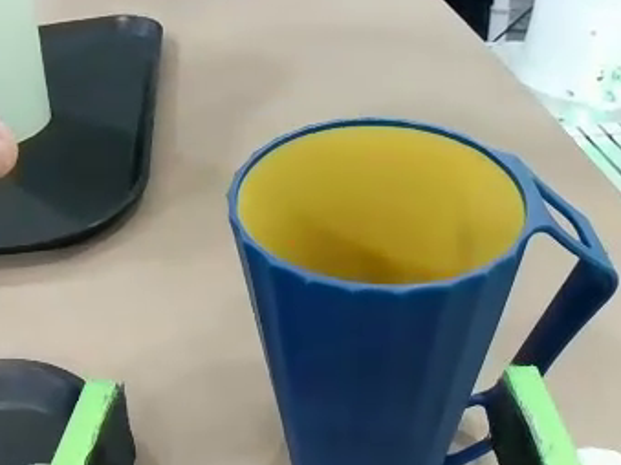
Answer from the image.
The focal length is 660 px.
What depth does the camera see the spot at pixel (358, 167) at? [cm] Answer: 20.1 centimeters
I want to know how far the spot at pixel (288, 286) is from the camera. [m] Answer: 0.147 meters
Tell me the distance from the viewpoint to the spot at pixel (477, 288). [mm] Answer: 142 millimeters
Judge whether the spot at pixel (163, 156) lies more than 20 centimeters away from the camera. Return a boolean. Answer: true
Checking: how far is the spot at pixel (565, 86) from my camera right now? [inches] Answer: 28.0 inches
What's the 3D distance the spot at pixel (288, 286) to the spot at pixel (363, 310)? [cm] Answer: 1.8 centimeters
